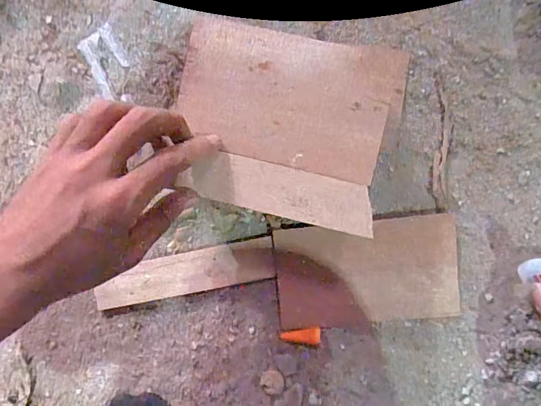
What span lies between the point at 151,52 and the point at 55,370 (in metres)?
0.302

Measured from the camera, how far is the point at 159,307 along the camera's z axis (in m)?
0.393

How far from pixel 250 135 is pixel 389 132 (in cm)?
14.0

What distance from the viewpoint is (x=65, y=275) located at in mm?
251

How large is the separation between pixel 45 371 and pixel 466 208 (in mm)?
400

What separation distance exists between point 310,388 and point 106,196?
253mm

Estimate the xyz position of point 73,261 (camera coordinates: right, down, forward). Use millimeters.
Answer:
(-111, 33, 249)

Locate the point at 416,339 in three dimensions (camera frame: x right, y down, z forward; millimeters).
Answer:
(126, 118, 383)

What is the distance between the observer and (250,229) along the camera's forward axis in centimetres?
39.2

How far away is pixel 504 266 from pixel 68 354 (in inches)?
15.50

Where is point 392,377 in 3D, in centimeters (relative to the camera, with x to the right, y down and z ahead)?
(10.6, 15.2, 38.4)

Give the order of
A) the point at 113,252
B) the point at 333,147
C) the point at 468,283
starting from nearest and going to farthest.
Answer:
the point at 113,252, the point at 333,147, the point at 468,283

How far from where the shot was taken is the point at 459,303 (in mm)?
379

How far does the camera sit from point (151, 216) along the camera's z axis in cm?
28.6

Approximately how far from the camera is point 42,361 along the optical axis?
1.302 ft

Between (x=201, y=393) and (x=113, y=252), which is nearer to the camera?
(x=113, y=252)

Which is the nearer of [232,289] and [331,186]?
[331,186]

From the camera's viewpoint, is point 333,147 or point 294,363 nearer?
point 333,147

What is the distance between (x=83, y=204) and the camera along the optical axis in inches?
9.37

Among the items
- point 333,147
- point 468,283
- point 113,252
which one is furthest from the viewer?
point 468,283

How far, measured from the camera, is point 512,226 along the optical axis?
0.379 m

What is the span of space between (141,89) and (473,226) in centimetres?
31.9

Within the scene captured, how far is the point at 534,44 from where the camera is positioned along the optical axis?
1.238 feet
